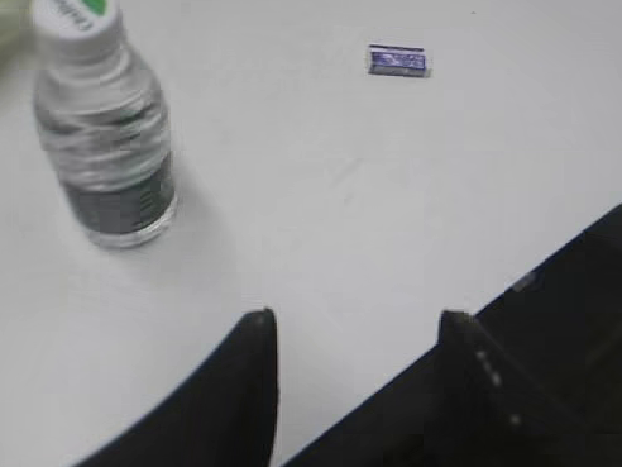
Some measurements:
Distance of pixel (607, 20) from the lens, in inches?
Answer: 19.7 inches
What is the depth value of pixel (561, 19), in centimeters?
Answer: 49.5 centimeters
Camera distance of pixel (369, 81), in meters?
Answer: 0.445 meters
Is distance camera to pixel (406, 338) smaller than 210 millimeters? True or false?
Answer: false
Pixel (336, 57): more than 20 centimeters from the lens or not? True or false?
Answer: true
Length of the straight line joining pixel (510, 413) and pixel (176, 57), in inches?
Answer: 15.6 inches
